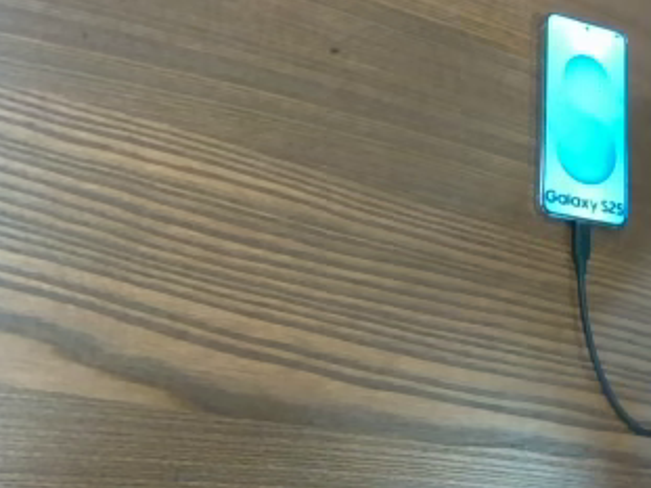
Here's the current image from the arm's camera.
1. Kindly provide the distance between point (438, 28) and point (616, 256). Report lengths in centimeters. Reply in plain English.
approx 19.6 cm
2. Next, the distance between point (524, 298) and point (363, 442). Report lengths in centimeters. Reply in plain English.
About 14.2 cm, straight-line.
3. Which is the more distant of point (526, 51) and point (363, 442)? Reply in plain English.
It would be point (526, 51).
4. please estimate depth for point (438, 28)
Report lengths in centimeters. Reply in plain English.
Roughly 45.2 cm.
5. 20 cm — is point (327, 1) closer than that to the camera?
no
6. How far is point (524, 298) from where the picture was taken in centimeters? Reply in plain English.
That's 43.5 cm.
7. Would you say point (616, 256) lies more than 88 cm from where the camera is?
no
